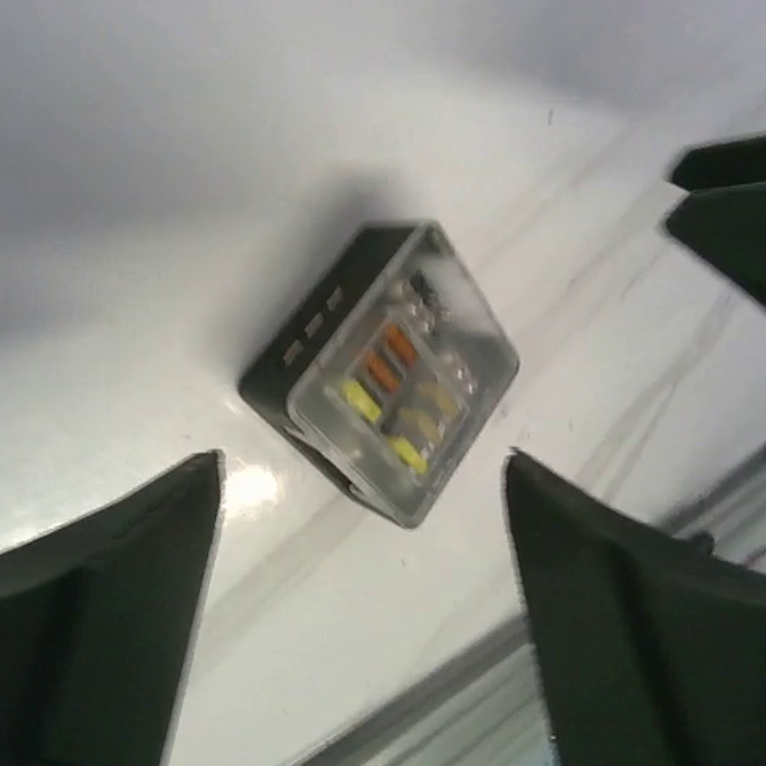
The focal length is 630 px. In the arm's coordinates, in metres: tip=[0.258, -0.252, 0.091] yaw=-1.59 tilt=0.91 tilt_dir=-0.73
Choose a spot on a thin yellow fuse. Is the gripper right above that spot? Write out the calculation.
Thin yellow fuse: at (353, 390)
Where the gripper would land: (187, 393)
Offset right in the picture ≈ 0.044 m
Offset up in the picture ≈ 0.001 m
Picture right, in the arm's axes = (cos(yaw), sin(yaw)) = (cos(-1.59), sin(-1.59)) = (-0.019, -1.000)
Picture up, in the arm's axes = (-sin(yaw), cos(yaw)) = (1.000, -0.019)
Move = offset right × picture right + offset up × picture up = 0.044 × (-0.019, -1.000) + 0.001 × (1.000, -0.019) = (0.000, -0.044) m
Goal = tip + move = (0.258, -0.252) + (0.000, -0.044) = (0.258, -0.296) m
Length of the move = √(0.000² + (-0.044)²) = 0.044 m
Lined up (within 0.02 m)? 0.044 ≥ 0.02, so no
